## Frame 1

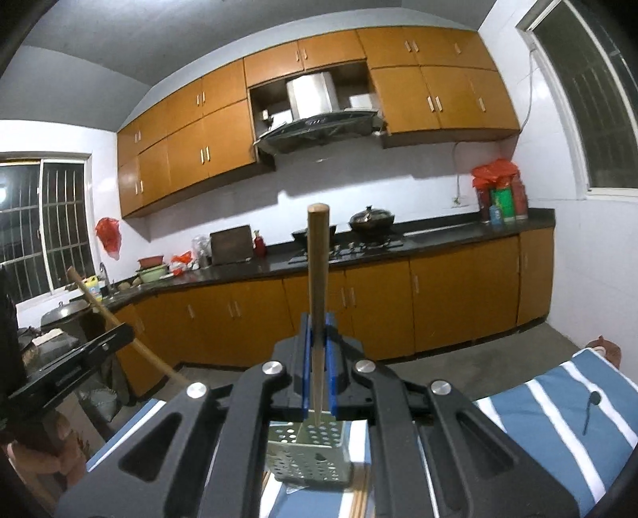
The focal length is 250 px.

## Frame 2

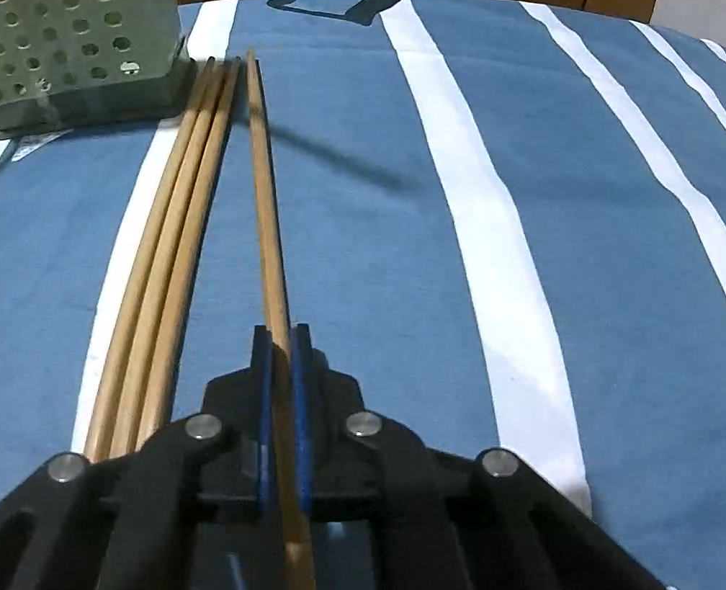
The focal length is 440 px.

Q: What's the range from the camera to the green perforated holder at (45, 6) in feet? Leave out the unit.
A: 0.4
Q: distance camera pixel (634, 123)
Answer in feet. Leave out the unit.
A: 0.7
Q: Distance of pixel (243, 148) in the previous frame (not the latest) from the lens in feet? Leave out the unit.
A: 5.1
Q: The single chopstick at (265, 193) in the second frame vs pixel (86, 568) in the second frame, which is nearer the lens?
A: pixel (86, 568) in the second frame
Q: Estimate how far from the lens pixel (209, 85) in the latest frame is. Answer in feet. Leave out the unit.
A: 0.7
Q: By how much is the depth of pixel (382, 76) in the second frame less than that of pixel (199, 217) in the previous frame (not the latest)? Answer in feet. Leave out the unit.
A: 6.2
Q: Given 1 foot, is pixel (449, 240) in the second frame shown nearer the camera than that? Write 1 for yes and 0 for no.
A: 1
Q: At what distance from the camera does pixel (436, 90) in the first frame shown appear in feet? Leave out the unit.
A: 4.1
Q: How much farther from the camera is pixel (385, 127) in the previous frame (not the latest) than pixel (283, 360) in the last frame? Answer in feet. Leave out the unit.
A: 4.3
